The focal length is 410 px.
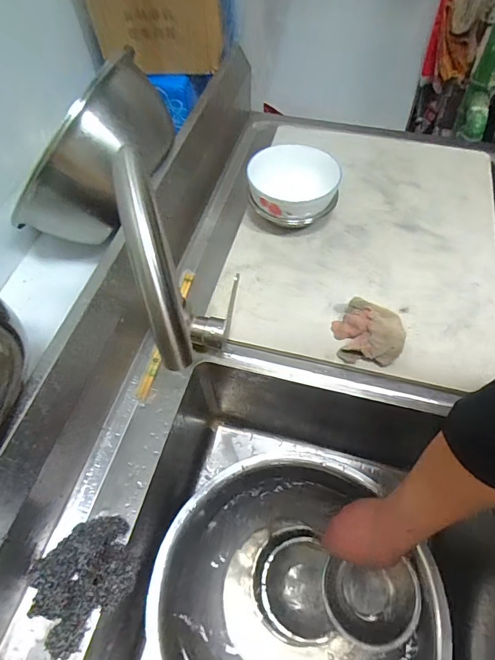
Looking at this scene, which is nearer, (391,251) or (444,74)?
(391,251)

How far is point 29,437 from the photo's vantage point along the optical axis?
40.7 cm

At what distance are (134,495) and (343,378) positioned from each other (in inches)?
11.96

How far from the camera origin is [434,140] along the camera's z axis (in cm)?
83.5

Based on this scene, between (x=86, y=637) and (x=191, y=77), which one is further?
(x=191, y=77)

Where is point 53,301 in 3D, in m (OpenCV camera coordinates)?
(-0.315, -0.047, 0.665)

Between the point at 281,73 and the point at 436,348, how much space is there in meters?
1.570

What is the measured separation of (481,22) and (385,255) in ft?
2.176

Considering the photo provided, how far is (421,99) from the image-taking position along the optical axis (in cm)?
111.6

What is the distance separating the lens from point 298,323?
0.603m

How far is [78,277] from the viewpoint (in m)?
0.683

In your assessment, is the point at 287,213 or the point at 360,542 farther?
the point at 287,213

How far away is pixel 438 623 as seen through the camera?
20.97 inches

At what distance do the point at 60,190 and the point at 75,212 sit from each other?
0.123 feet

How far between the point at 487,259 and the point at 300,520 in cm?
51.8

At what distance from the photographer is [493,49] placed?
0.789 m

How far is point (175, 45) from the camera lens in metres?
0.786

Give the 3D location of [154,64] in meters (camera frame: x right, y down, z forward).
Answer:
(-0.186, -0.528, 0.816)

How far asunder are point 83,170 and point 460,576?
0.806m

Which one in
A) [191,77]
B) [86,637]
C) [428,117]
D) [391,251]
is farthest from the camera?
[428,117]

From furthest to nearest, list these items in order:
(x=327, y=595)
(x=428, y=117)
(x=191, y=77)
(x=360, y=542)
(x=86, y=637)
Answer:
(x=428, y=117), (x=191, y=77), (x=327, y=595), (x=360, y=542), (x=86, y=637)

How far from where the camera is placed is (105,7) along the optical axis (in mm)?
735

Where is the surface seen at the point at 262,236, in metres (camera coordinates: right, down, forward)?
(0.025, -0.158, 0.694)
